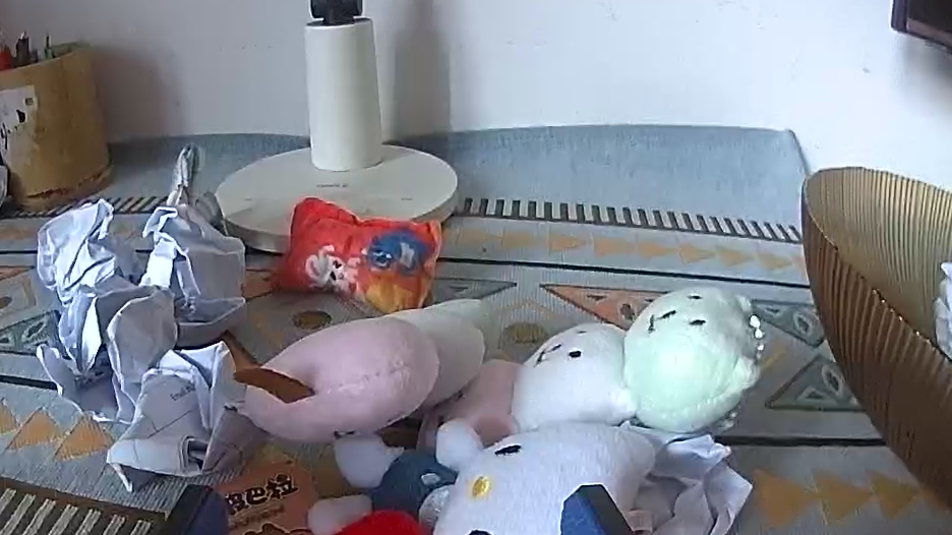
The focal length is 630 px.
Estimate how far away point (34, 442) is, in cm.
22.9
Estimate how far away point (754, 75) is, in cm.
38.4
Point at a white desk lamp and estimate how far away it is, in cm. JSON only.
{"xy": [345, 166], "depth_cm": 40.9}
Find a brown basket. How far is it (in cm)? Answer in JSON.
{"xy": [882, 235], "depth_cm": 25.9}
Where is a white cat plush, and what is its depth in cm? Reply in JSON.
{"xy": [572, 377], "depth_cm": 17.2}
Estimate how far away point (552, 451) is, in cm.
14.4
